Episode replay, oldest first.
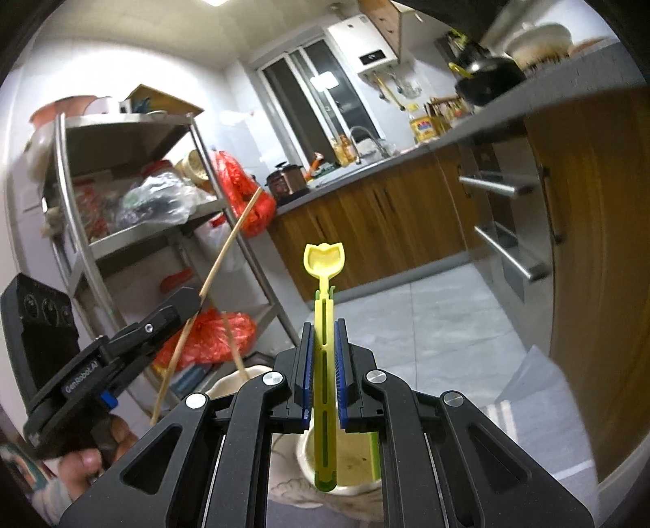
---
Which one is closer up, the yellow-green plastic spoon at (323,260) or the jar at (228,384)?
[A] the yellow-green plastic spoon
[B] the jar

A

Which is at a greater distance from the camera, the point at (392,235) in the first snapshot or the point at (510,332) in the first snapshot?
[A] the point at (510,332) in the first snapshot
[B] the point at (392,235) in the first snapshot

B

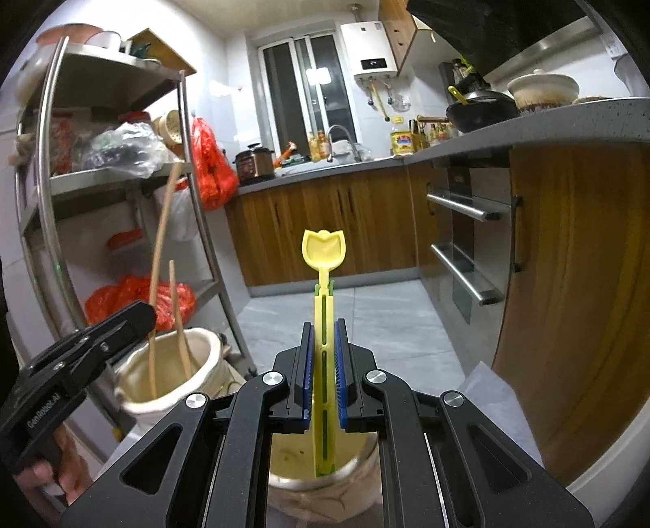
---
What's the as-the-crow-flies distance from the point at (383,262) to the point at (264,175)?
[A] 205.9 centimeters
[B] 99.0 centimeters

B

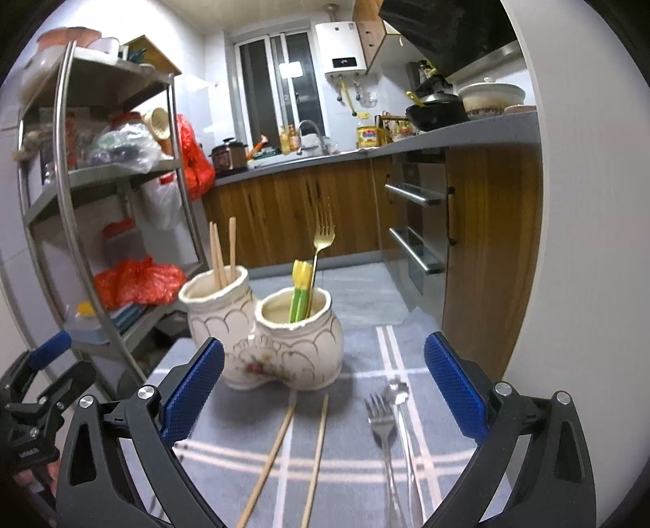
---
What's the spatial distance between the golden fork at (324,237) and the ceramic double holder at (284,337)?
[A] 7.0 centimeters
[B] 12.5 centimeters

B

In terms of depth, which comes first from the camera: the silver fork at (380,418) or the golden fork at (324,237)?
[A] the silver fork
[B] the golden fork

A

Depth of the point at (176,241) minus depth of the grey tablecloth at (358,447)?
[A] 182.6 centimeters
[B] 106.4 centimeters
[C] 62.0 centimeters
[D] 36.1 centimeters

B

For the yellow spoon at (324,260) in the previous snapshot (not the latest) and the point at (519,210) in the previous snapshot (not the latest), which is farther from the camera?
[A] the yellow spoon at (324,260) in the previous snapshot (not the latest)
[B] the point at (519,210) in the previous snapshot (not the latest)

B

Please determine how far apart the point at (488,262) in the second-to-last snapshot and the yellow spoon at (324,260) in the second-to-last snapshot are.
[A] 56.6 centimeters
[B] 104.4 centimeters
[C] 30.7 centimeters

A

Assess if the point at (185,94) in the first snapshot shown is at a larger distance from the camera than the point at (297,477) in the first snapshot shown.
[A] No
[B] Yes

B

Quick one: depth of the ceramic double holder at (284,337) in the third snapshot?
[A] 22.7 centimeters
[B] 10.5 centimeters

A

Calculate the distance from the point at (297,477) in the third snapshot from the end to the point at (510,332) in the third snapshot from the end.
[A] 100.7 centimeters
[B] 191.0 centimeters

A

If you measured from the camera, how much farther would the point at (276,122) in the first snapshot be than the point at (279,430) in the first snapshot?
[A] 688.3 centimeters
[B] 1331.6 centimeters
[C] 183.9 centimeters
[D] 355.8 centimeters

C

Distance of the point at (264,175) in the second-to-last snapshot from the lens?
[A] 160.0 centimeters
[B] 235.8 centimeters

A

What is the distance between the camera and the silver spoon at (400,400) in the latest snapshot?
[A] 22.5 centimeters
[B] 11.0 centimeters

A

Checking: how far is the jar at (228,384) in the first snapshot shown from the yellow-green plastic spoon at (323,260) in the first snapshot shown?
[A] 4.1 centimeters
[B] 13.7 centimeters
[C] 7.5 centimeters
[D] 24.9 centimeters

B

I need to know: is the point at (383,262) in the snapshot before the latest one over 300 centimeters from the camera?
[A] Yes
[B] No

B

